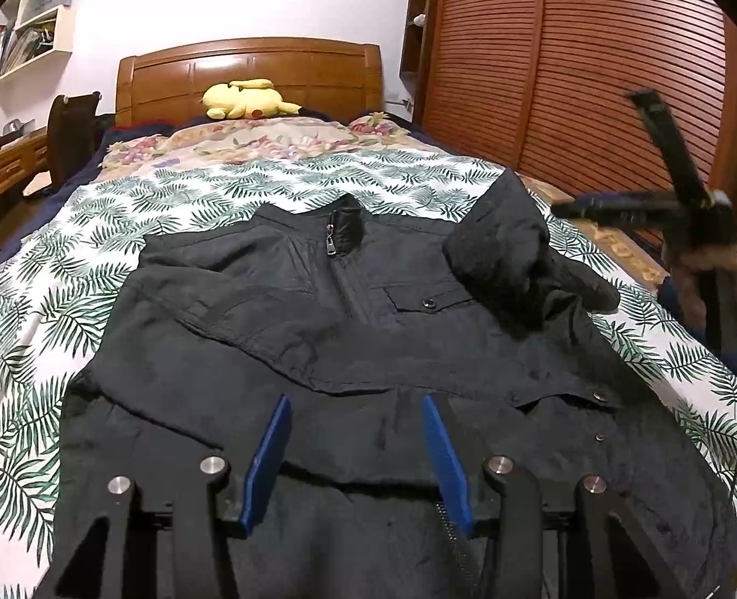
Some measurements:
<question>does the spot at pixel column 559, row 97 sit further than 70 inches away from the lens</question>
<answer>no</answer>
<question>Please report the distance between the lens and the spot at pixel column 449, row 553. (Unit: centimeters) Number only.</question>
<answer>13.9</answer>
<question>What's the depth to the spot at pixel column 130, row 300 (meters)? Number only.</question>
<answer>0.266</answer>
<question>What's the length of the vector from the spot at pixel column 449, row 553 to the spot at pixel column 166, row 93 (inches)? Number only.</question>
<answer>75.0</answer>
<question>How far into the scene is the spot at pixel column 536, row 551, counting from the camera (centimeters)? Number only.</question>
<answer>4.5</answer>
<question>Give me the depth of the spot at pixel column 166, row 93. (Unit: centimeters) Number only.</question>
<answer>119.3</answer>
